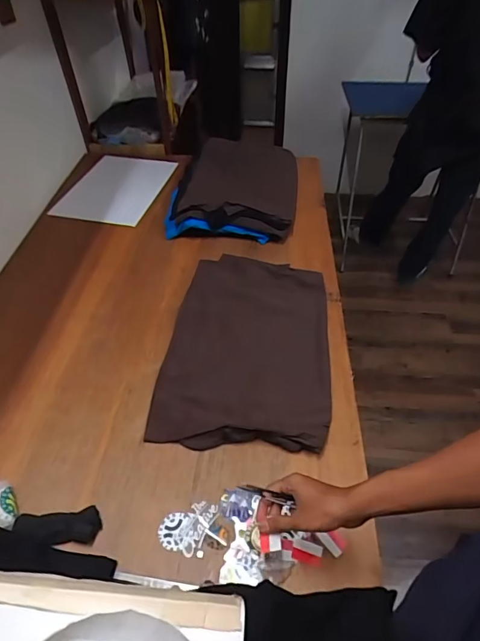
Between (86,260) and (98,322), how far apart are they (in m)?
0.300

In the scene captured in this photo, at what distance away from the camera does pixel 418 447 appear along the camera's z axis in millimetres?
1594

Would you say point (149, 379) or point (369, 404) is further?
point (369, 404)

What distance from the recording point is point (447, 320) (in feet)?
6.932

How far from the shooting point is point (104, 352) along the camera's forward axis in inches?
35.75

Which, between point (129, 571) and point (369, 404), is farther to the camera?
point (369, 404)

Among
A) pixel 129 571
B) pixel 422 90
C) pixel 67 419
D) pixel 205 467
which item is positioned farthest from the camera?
pixel 422 90

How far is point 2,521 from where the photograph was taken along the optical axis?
648mm

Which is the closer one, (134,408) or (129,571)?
(129,571)

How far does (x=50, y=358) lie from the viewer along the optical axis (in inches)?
35.47

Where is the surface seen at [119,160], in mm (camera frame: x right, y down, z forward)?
(-423, -557, 1448)

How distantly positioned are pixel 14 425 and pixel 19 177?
1.071m

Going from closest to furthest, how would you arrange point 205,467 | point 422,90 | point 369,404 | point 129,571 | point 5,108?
point 129,571 → point 205,467 → point 5,108 → point 369,404 → point 422,90

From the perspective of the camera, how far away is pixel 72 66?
5.083ft

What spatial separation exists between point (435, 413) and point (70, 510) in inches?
59.18

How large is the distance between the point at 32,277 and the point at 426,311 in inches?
72.30

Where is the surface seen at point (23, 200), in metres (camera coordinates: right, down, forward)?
(-0.828, -0.461, 1.588)

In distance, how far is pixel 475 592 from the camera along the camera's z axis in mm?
370

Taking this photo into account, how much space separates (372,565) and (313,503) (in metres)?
0.189

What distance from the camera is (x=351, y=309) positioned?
6.869 feet

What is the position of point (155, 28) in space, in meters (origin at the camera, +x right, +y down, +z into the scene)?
(-0.302, -1.039, 1.477)

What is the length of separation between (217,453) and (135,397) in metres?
0.209

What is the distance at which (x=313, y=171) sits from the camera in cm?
156.2
